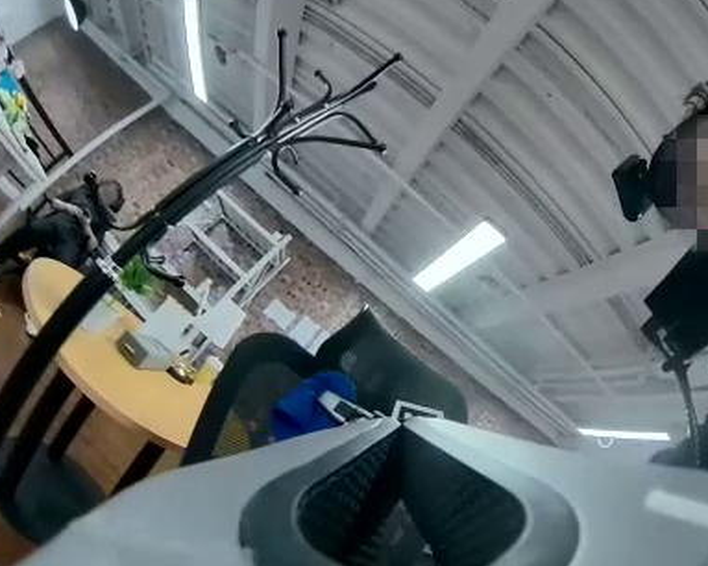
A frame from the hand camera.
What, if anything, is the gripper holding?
The gripper doesn't appear to be holding anything.
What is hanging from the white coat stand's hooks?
The coat stand is black, not white, and its upper hooks look empty.
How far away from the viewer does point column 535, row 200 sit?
about 1.77 meters
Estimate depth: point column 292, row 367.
about 0.42 meters
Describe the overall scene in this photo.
This is a tilted, wide-angle view of an indoor workspace with a white ribbed ceiling and bright strip lights. A black coat stand crosses the left side, near a light wooden table with papers, a box and a green plant, and dark chairs stand in front. A person is partly visible at the right edge, with their face pixelated, and another dark-clothed figure appears to be bent over at the left.
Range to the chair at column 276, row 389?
about 0.40 meters
